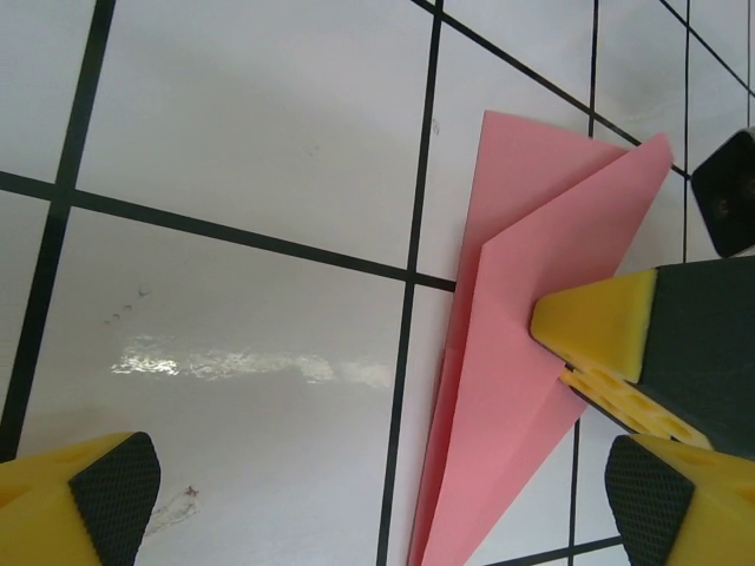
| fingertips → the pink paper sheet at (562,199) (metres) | 0.143 |
